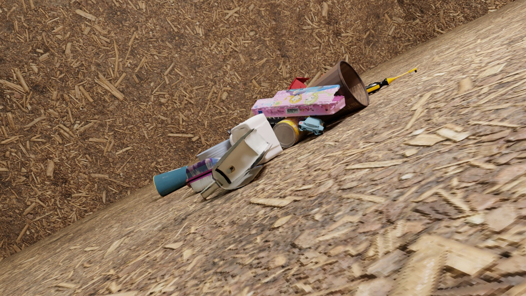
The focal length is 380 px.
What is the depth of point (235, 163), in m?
0.737
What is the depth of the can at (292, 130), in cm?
95.4
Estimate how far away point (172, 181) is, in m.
1.268
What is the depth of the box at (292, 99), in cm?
93.4
